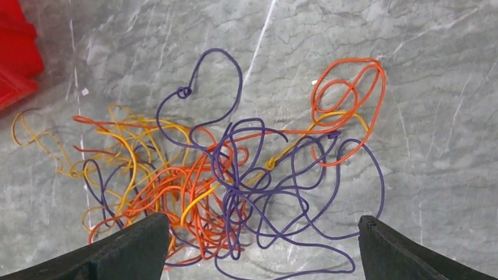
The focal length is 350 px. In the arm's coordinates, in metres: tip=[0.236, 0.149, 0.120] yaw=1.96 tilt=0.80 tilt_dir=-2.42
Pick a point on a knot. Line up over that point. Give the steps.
Knot: pixel (184, 91)
Spot straight below the gripper: (316, 185)
Gap right in the picture ≈ -0.104 m
Gap up in the picture ≈ 0.068 m
Picture right, in the arm's axes = (cos(yaw), sin(yaw)) = (cos(1.96), sin(1.96)) = (-0.379, 0.925)
Picture up, in the arm's axes = (-sin(yaw), cos(yaw)) = (-0.925, -0.379)
Move = gap right · picture right + gap up · picture up = -0.104 · (-0.379, 0.925) + 0.068 · (-0.925, -0.379) = (-0.023, -0.122) m
Target = tip + move = (0.236, 0.149) + (-0.023, -0.122) = (0.213, 0.027) m
Distance to move = √((-0.023)² + (-0.122)²) = 0.124 m
Lined up before the move (within 0.02 m)? 0.124 ≥ 0.02, so no
